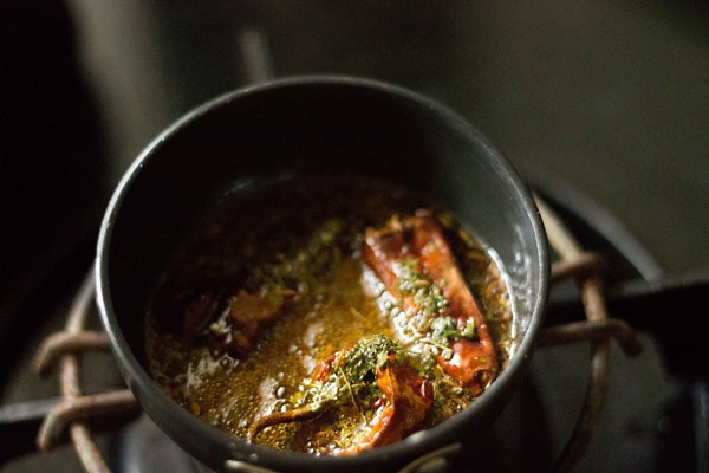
Input: I'd like to know the width of the browned spice bit at column 371, row 386. Give it in mm.
Output: It's about 22 millimetres across.
Input: Please tell me the depth of the browned spice bit at column 371, row 386 as seen from the camera. Give it in mm.
Output: Its depth is about 267 millimetres.
